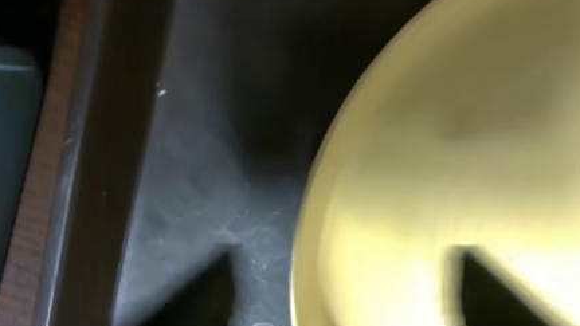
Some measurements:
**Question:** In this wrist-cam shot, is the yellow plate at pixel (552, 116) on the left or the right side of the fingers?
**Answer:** right

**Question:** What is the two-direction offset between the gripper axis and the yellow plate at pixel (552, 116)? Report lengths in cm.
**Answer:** right by 5.4, then up by 2.4

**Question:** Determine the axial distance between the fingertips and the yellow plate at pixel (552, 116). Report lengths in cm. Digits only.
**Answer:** 2.9

